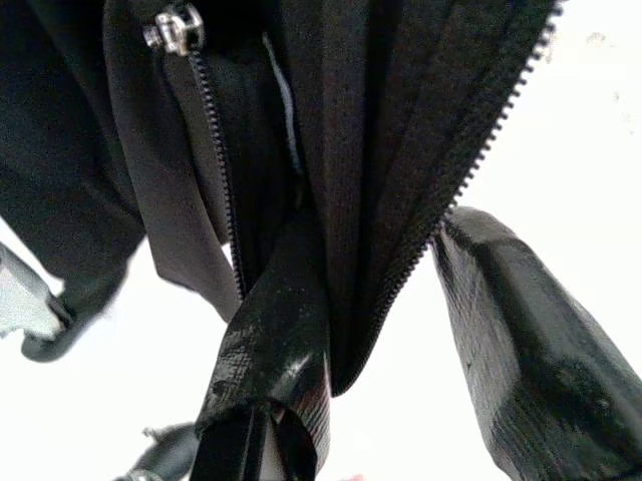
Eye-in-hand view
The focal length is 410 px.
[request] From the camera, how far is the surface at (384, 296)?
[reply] 2.6 in
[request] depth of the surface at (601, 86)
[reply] 36.9 in
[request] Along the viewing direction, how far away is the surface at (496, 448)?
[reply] 2.5 in
